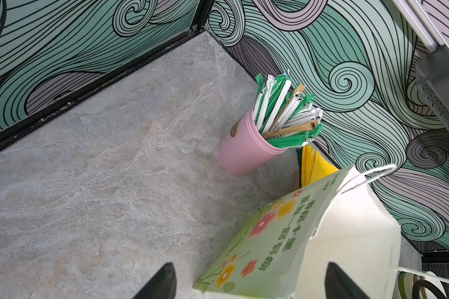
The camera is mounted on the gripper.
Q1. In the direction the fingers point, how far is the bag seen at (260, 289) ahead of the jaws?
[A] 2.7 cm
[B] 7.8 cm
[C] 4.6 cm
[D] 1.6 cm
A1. [B] 7.8 cm

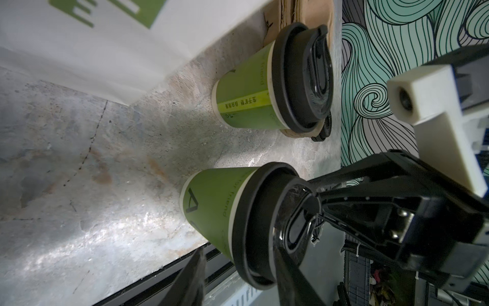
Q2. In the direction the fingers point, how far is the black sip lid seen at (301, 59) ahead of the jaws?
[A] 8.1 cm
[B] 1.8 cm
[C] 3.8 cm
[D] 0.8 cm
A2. [A] 8.1 cm

